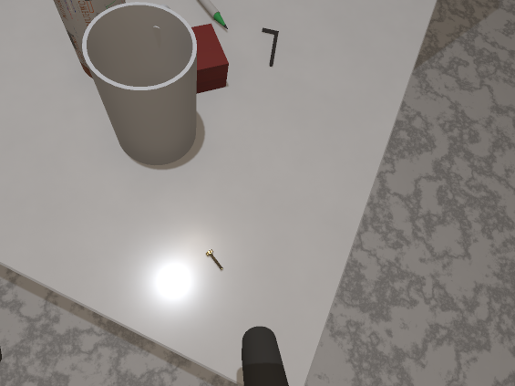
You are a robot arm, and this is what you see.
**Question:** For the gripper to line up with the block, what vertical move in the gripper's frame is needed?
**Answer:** up 15.5 cm

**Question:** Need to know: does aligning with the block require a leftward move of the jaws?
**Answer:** no

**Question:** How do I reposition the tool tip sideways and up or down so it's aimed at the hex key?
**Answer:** right 10.0 cm, up 18.6 cm

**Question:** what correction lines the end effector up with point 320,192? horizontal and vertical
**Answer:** right 13.9 cm, up 2.3 cm

